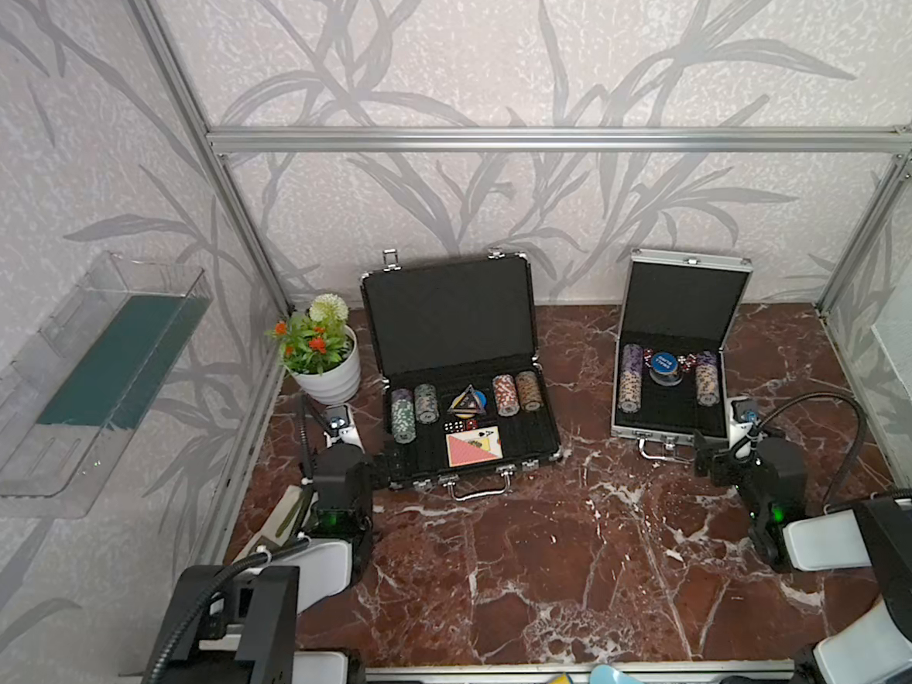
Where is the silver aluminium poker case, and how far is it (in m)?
(680, 312), 1.023 m
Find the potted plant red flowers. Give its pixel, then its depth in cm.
(321, 352), 96.5 cm
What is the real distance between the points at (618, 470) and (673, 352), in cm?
26.5
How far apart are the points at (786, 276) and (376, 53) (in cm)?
90.8
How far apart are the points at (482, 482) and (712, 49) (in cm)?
78.1
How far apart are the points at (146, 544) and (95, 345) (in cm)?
31.2
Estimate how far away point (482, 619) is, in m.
0.832
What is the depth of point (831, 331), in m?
1.243
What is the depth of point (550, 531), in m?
0.911
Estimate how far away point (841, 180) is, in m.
1.045
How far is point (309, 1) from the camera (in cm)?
81.7
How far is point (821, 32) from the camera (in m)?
0.855
